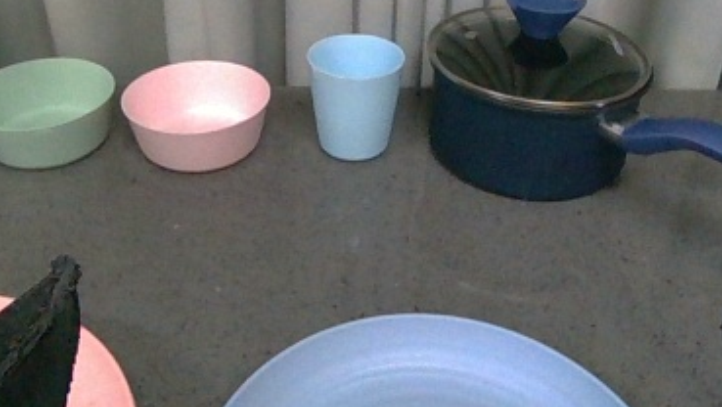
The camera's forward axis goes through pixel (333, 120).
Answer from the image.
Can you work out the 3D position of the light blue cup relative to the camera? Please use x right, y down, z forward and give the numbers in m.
(0.015, 0.008, 0.600)
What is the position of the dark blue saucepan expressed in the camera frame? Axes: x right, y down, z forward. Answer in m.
(0.145, -0.027, 0.548)
